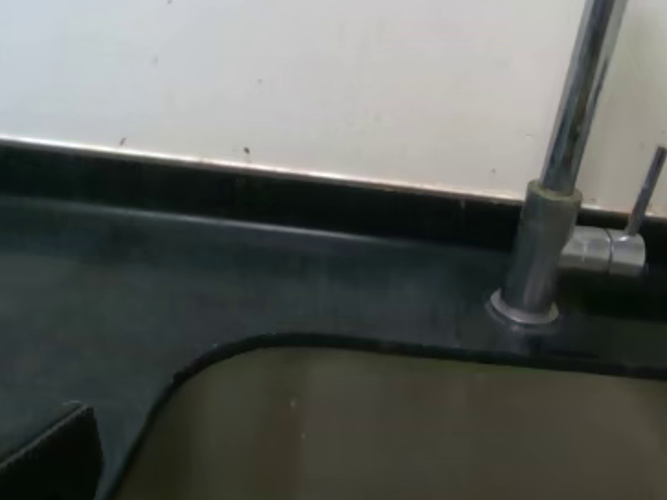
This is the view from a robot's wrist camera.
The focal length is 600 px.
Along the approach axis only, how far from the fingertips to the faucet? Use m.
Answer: 0.283 m
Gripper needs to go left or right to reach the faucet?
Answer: Right
